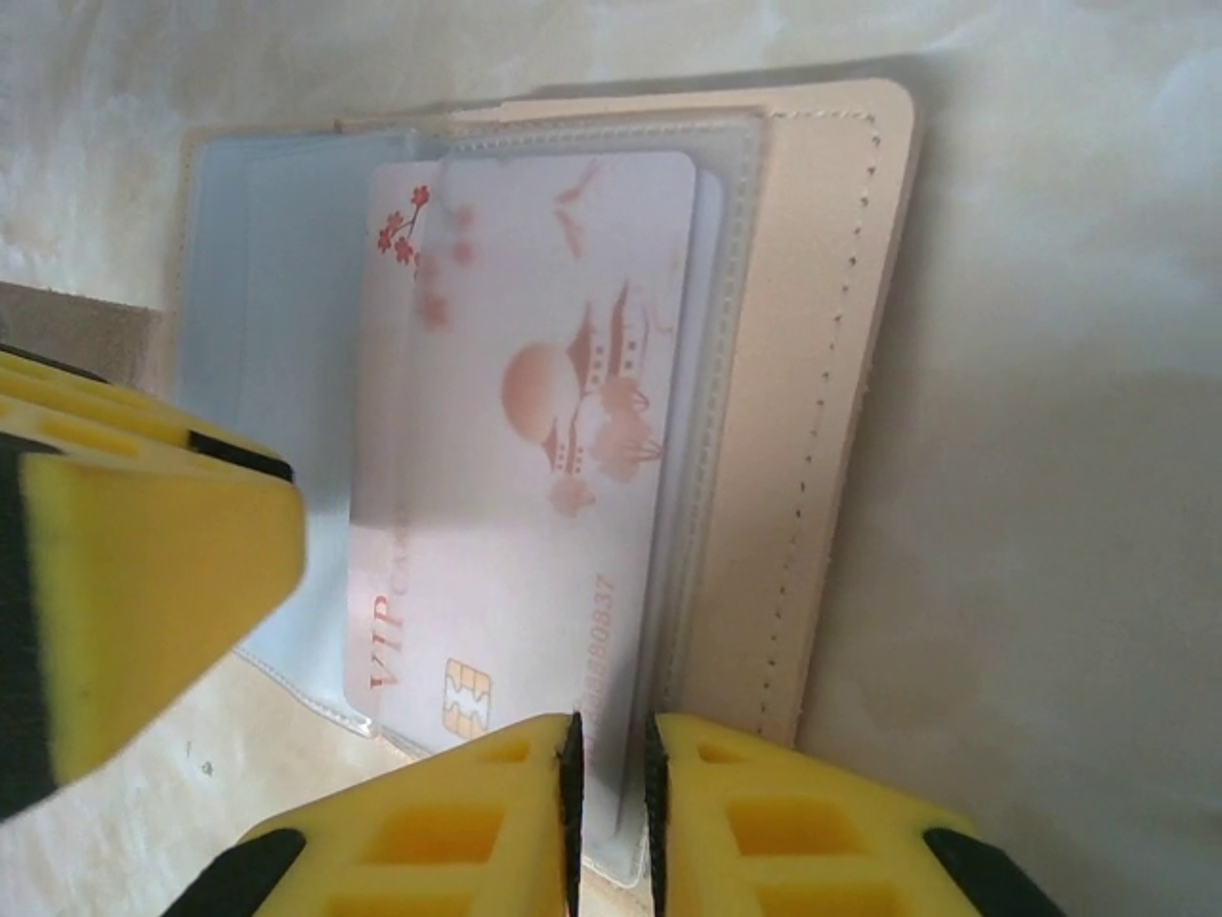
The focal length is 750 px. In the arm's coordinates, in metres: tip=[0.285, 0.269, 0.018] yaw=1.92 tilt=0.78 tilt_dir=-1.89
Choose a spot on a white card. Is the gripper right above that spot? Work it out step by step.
White card: at (535, 440)
Spot straight below the gripper: (627, 745)
Offset right in the picture ≈ -0.013 m
Offset up in the picture ≈ 0.039 m
Picture right, in the arm's axes = (cos(yaw), sin(yaw)) = (cos(1.92), sin(1.92)) = (-0.342, 0.940)
Picture up, in the arm's axes = (-sin(yaw), cos(yaw)) = (-0.940, -0.342)
Move = offset right * picture right + offset up * picture up = -0.013 * (-0.342, 0.940) + 0.039 * (-0.940, -0.342) = (-0.032, -0.026) m
New position = tip + move = (0.285, 0.269) + (-0.032, -0.026) = (0.253, 0.243) m
Length of the move = sqrt((-0.032)^2 + (-0.026)^2) = 0.041 m
Lined up (within 0.02 m)? 0.041 >= 0.02, so no
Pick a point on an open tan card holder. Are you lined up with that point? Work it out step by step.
Open tan card holder: at (821, 383)
Spot straight below the gripper: (627, 745)
Offset right in the picture ≈ 0.025 m
Offset up in the picture ≈ 0.044 m
Picture right, in the arm's axes = (cos(yaw), sin(yaw)) = (cos(1.92), sin(1.92)) = (-0.342, 0.940)
Picture up, in the arm's axes = (-sin(yaw), cos(yaw)) = (-0.940, -0.342)
Move = offset right * picture right + offset up * picture up = 0.025 * (-0.342, 0.940) + 0.044 * (-0.940, -0.342) = (-0.050, 0.008) m
New position = tip + move = (0.285, 0.269) + (-0.050, 0.008) = (0.235, 0.277) m
Length of the move = sqrt((-0.050)^2 + 0.008^2) = 0.051 m
Lined up (within 0.02 m)? 0.051 >= 0.02, so no
